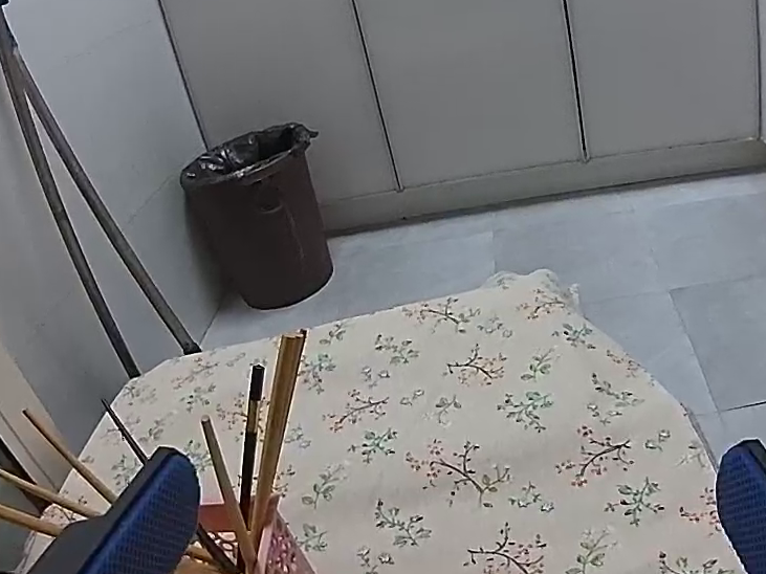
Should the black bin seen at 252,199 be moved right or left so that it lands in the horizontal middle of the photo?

right

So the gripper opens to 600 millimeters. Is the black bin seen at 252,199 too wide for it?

No.

